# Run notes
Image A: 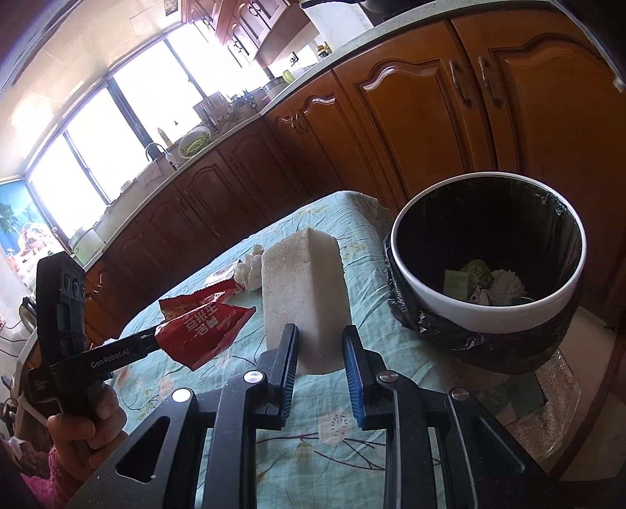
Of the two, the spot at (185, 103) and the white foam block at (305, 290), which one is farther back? the spot at (185, 103)
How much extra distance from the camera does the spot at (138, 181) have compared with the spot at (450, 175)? about 938 mm
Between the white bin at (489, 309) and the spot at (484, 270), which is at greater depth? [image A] the spot at (484, 270)
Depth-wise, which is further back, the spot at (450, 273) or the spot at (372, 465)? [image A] the spot at (450, 273)
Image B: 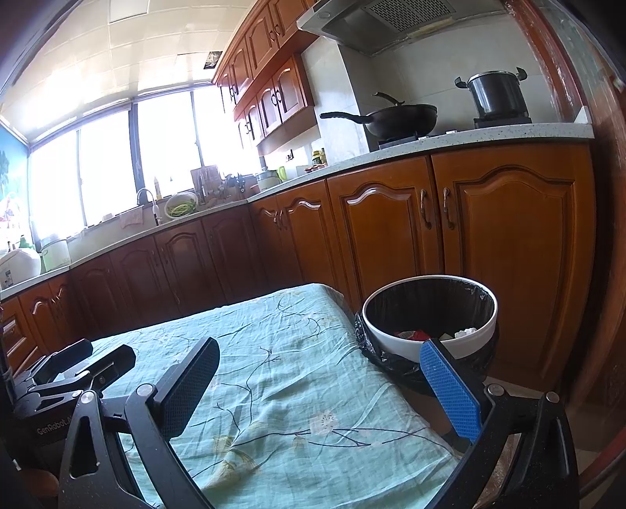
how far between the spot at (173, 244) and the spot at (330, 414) about 1544 mm
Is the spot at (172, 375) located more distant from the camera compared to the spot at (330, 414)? no
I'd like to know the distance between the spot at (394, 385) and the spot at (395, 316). about 182 mm
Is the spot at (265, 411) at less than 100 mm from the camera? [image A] yes
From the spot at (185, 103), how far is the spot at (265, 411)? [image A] about 2411 mm
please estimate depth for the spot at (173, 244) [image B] about 1383 mm
